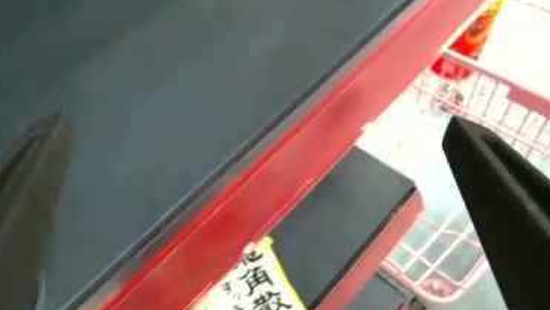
**Give me the range from the camera to pixel (112, 140). [centimetres] Leave out the unit.**
27

**Give me the range from the camera to pixel (279, 49). [centimetres] Leave out the unit.**
30

**Give me the range from the camera to pixel (174, 59). [centimetres] Leave out the unit.**
31

**Give me the range from the camera to pixel (397, 81). [centimetres] Leave out the unit.**
33

**Give me the range from the camera to pixel (373, 262). [centimetres] Leave out the unit.**
69

**Give me the range from the camera to pixel (189, 303). [centimetres] Leave out the unit.**
25

**More than 8 centimeters between the camera and pixel (496, 211)? Yes or no?**
yes

**Say how far pixel (112, 140) is from pixel (279, 49). [centimetres] Leave out the unit.**
12

